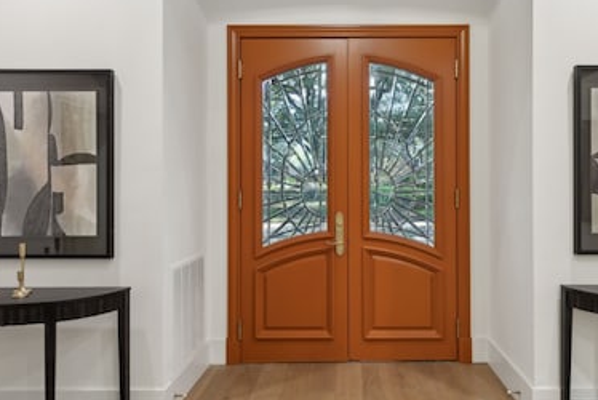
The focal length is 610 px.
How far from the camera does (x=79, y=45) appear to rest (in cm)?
326

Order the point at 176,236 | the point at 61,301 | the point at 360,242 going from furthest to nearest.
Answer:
the point at 360,242 → the point at 176,236 → the point at 61,301

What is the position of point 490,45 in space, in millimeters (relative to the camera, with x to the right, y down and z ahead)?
(1304, -1053, 4044)

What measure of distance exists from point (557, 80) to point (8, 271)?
9.90 feet

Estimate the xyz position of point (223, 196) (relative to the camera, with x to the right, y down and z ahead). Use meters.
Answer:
(-0.51, -0.03, 4.23)

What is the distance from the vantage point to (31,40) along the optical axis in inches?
129

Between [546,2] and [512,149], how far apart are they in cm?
86

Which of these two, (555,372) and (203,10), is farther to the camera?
(203,10)

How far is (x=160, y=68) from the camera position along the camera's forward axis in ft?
10.6

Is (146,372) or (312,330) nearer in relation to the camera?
(146,372)

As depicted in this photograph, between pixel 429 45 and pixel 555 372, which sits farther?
pixel 429 45

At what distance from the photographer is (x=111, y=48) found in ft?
10.7

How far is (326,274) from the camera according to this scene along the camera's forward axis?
421 cm

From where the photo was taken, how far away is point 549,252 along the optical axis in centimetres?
310

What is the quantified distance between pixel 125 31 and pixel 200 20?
90 cm

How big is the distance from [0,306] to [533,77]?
2.79m

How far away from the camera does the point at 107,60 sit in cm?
325

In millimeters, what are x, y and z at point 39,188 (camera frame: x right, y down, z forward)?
(-1329, -65, 3258)

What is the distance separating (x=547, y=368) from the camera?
3.11 metres

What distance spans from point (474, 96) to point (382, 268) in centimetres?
133

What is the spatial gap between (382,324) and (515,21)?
2148 mm

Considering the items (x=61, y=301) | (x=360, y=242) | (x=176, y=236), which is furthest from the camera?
(x=360, y=242)

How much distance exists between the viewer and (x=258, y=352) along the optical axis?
13.9 ft
